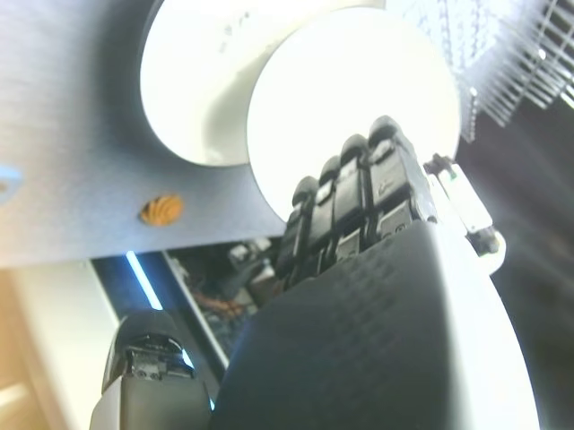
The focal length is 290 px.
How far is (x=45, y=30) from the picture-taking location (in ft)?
0.438

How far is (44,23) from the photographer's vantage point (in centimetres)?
13.1

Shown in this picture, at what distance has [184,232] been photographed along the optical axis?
382 mm

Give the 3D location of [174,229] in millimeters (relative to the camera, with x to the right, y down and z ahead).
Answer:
(-161, 1, 359)

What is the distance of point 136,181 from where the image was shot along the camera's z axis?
25.5cm

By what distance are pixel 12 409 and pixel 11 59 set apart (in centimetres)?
65.4

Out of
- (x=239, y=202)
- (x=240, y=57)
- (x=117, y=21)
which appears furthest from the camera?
(x=239, y=202)

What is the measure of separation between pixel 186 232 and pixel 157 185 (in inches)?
4.73

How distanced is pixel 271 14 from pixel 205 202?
8.56 inches

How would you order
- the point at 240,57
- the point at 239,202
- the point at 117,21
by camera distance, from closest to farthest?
the point at 117,21 → the point at 240,57 → the point at 239,202

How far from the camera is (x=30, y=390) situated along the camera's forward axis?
1.626ft

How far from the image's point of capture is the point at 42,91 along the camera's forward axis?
0.505ft

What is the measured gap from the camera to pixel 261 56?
0.213m

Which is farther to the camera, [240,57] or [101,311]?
[101,311]

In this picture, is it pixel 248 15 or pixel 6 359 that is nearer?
pixel 248 15

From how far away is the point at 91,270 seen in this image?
20.77 inches

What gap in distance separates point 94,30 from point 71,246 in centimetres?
20.4

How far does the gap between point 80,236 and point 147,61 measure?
7.76 inches

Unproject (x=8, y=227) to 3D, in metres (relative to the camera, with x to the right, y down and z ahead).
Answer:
(-0.217, -0.001, 0.209)

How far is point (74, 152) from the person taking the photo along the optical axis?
0.643 feet

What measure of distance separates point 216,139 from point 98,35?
0.096 metres

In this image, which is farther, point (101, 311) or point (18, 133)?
point (101, 311)

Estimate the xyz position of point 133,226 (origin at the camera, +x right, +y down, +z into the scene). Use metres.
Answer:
(-0.178, -0.003, 0.303)
